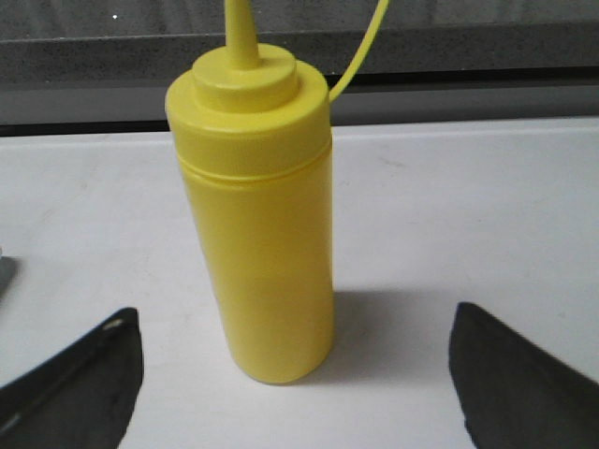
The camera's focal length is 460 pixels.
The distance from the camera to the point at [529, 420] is 8.1 centimeters.
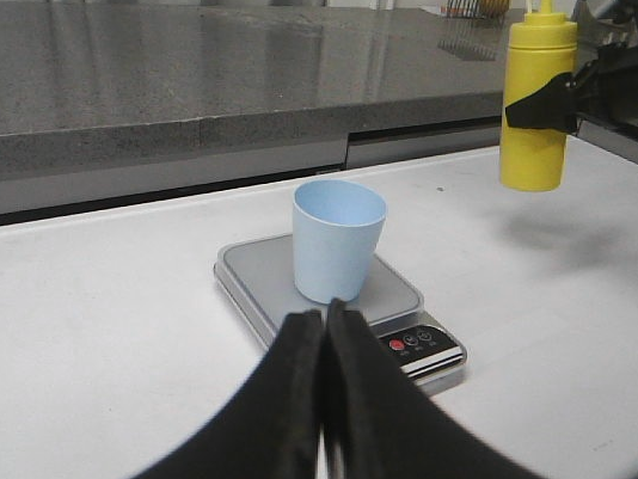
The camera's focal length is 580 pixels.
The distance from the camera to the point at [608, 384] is 48.6 centimeters.
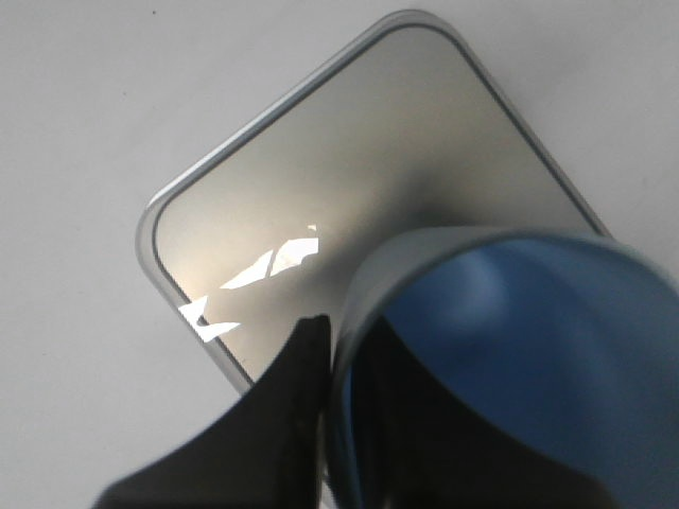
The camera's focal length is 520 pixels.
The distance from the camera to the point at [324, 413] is 9.7 centimeters.
